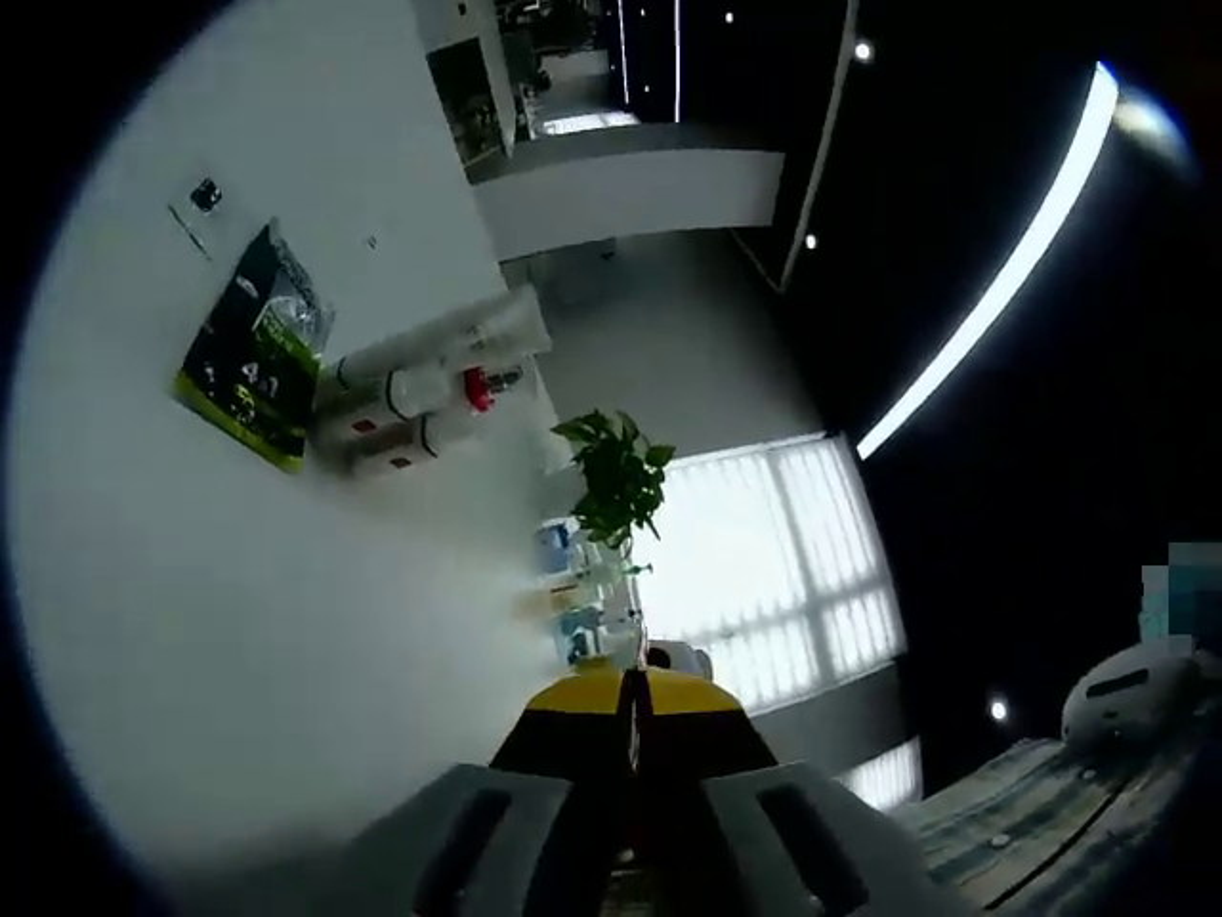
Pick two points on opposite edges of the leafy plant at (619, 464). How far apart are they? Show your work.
Physical span ≈ 31.9 cm
Edge pixels: (607, 417), (636, 526)
Span in the image = √((636 - 607)² + (526 - 417)²) = 113 px
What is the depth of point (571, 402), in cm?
275.0
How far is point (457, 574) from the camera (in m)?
0.446
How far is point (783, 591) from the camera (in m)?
2.345
